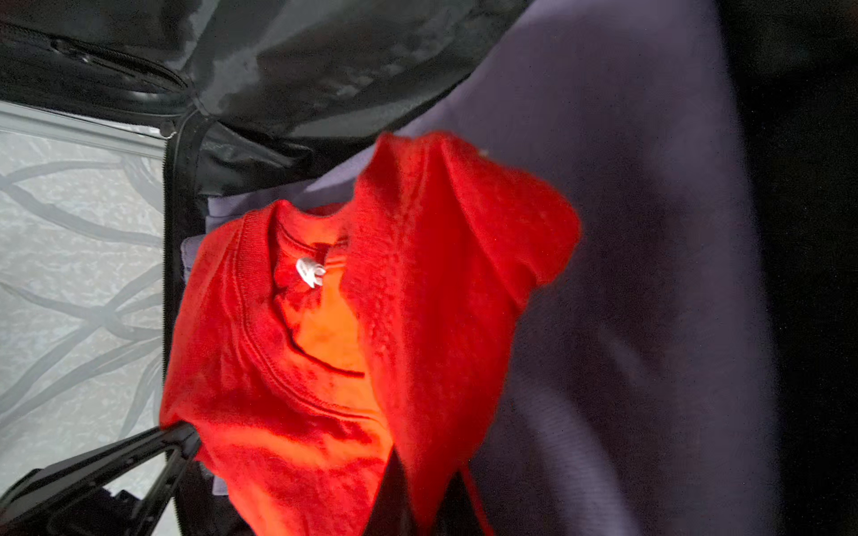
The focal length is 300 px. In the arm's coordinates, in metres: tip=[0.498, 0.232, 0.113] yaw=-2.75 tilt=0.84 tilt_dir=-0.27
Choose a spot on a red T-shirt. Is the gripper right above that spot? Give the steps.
Red T-shirt: at (344, 369)
Where the gripper would land: (437, 428)
Error right in the picture ≈ -0.069 m
Error up in the picture ≈ 0.003 m
Picture right, in the arm's axes = (cos(yaw), sin(yaw)) = (cos(-2.75), sin(-2.75)) = (-0.924, -0.382)
Picture up, in the arm's axes = (-sin(yaw), cos(yaw)) = (0.382, -0.924)
Move = error right × picture right + error up × picture up = -0.069 × (-0.924, -0.382) + 0.003 × (0.382, -0.924) = (0.065, 0.024) m
Target = tip + move = (0.498, 0.232) + (0.065, 0.024) = (0.563, 0.256) m
Length of the move = √(0.065² + 0.024²) = 0.069 m
Lined up (within 0.02 m)? 0.069 ≥ 0.02, so no
